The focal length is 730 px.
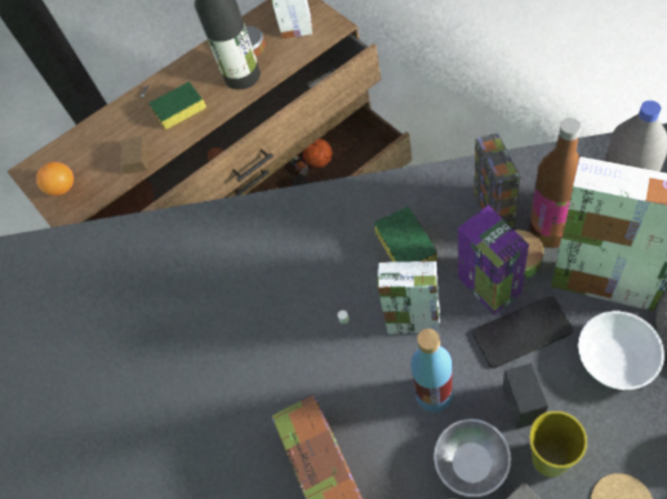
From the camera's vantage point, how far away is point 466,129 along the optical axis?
7.902 ft

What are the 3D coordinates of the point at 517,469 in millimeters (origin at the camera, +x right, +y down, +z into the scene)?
(283, 338, 1117)

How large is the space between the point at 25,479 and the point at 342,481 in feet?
1.745

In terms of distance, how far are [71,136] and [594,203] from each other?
4.061 ft

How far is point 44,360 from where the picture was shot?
133.9cm

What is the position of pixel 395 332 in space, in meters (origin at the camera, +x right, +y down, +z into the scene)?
(0.106, 0.141, 1.253)

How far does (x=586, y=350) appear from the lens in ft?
3.857

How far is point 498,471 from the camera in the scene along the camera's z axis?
1.107 m

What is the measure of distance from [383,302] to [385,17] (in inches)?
72.64

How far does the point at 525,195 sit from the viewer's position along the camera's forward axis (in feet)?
4.448

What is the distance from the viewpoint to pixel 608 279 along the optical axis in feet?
3.829

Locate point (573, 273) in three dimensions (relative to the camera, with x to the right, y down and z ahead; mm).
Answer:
(398, 41, 1191)

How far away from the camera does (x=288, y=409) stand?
45.06 inches

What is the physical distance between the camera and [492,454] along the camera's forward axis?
1.128 metres

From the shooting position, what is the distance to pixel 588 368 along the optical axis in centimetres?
115.3
